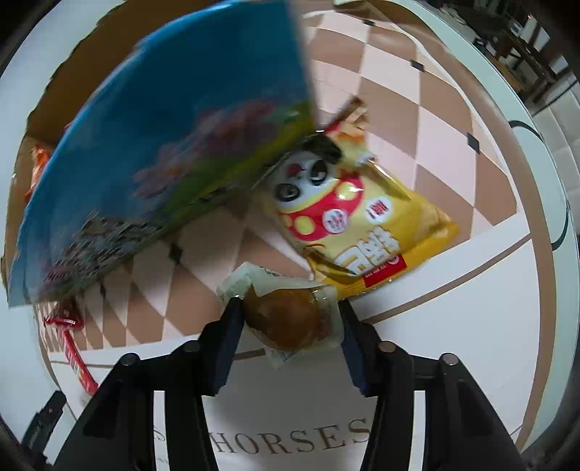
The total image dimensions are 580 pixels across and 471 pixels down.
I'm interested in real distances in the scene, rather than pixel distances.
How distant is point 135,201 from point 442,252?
7.50 inches

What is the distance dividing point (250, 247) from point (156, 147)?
0.321 feet

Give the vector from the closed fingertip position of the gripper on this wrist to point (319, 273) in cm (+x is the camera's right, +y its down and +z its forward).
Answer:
(1.7, -1.8, 0.8)

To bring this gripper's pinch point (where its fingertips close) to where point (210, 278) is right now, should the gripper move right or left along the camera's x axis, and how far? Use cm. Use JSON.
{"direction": "left", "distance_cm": 6.2}

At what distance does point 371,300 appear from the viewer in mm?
136

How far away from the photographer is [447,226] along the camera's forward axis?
0.119m

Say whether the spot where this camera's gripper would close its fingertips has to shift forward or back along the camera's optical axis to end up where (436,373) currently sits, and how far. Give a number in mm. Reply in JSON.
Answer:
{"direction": "back", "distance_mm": 70}

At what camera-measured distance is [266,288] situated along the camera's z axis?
0.114 meters

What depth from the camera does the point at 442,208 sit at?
129 millimetres

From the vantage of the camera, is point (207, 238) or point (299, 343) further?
point (207, 238)

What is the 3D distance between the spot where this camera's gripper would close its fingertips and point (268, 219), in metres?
0.061

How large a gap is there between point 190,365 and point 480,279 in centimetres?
18.6

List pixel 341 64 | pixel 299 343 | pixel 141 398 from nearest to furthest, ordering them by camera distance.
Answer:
pixel 141 398 → pixel 299 343 → pixel 341 64

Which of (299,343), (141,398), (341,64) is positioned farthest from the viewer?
(341,64)

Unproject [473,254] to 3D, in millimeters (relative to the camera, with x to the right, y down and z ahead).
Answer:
(133, 7, 122)

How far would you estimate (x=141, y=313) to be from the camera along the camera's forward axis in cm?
17.3

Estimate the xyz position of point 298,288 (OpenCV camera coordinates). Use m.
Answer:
(0.004, 0.023, 0.112)

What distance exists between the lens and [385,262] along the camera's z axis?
4.95 inches

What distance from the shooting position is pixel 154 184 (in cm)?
9.1

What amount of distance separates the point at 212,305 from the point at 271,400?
0.292ft

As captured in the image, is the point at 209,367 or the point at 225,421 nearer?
the point at 209,367

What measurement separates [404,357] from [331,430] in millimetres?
128

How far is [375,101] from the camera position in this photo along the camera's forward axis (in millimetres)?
142

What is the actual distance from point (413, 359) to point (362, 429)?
0.396ft

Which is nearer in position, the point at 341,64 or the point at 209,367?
the point at 209,367

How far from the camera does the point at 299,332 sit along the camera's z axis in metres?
0.106

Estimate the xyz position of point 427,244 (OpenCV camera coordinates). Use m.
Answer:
(0.086, 0.000, 0.122)
